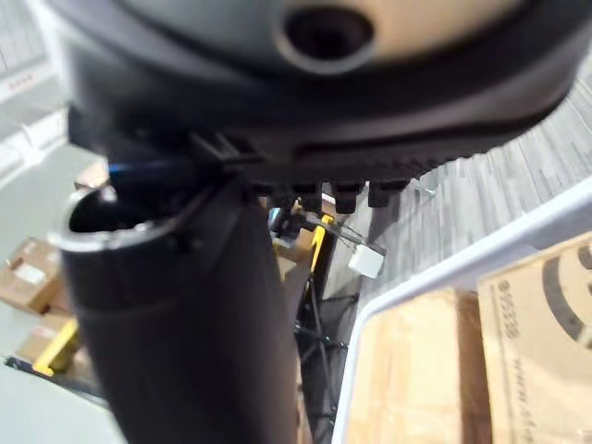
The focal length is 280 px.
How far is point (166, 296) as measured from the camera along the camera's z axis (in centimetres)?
4.8

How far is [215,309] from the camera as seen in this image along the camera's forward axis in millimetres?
54

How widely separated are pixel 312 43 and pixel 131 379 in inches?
2.57

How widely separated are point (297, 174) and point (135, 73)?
0.117 feet

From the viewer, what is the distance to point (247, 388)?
0.058m

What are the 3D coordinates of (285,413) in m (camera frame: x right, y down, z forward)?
(-0.004, 0.046, 0.068)

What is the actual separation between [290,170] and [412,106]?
2.8 centimetres

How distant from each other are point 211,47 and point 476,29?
0.042m

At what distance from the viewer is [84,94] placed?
0.049 m

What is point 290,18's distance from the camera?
0.138ft

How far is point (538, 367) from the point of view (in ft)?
0.530

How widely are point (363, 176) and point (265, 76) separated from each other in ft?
0.119

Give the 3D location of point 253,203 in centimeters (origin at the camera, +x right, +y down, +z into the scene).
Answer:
(-1.1, -0.5, 6.5)

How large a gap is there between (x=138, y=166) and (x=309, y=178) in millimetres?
37

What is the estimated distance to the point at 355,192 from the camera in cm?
10.7

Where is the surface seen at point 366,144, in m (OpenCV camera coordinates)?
(0.014, -0.017, 0.058)

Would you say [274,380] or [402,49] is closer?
[402,49]

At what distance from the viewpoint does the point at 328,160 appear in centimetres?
6.3

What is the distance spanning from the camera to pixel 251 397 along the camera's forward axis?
59 millimetres
